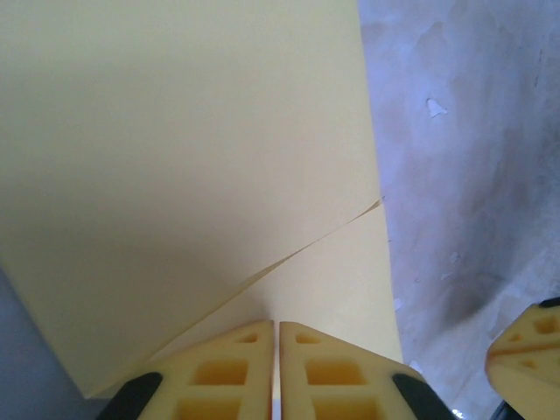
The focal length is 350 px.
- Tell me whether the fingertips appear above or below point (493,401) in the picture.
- Above.
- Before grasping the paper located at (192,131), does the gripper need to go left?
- Yes.
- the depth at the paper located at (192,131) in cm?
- Approximately 7.5 centimeters.
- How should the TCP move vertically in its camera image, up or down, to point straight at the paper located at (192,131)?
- Up.
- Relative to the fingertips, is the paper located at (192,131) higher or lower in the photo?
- Higher.
